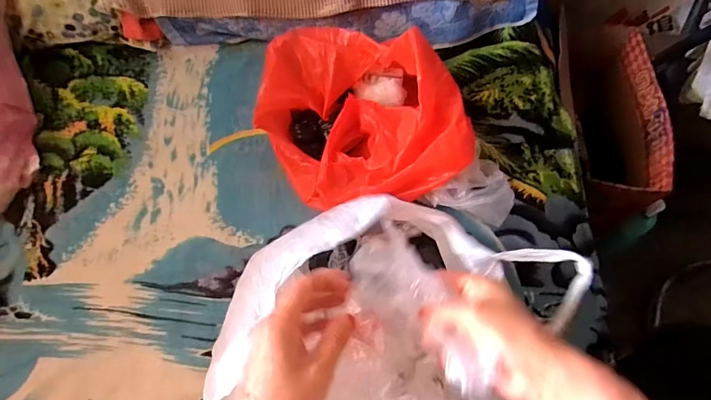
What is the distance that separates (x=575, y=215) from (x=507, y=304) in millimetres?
345

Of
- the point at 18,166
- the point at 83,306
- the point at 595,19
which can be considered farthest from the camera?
the point at 595,19

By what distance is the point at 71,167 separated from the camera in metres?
0.671

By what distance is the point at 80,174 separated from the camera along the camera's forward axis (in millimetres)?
663

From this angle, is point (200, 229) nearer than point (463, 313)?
No

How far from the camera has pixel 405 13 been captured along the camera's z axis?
2.267 ft

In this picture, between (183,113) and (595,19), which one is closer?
(183,113)

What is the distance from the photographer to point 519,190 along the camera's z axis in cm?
60.7

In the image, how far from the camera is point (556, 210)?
23.53 inches

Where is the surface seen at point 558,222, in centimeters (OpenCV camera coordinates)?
(28.7, 3.2, 59.2)

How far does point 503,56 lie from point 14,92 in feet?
2.566

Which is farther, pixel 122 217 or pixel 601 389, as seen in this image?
pixel 122 217

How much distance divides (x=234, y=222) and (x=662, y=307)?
3.304 ft

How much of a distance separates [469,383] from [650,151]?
0.663m

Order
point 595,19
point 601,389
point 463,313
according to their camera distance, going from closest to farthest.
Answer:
point 601,389
point 463,313
point 595,19

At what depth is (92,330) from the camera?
565 millimetres

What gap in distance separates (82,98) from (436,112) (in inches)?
23.43

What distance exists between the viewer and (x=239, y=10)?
68.6cm

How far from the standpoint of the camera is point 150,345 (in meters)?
0.557

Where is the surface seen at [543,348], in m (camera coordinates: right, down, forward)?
(0.137, 0.108, 0.306)

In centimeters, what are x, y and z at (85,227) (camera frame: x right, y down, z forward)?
(-40.6, 4.1, 62.9)

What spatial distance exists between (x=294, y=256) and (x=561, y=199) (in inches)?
16.49

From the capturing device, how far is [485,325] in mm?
329
